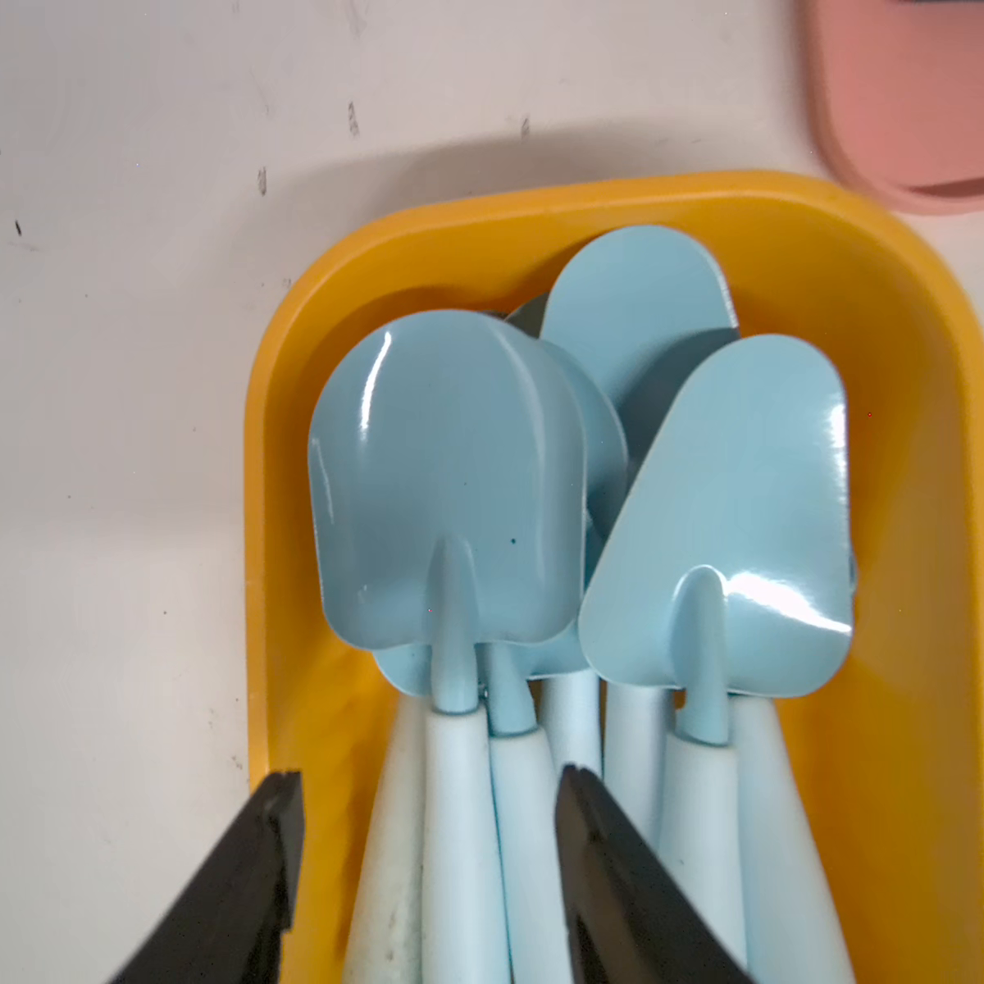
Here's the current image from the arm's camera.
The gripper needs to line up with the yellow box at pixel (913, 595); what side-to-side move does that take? right: 11.1 cm
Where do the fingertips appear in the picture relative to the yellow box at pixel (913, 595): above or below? below
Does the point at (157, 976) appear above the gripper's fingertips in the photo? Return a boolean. false
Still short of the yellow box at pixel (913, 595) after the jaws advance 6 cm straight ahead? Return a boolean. false
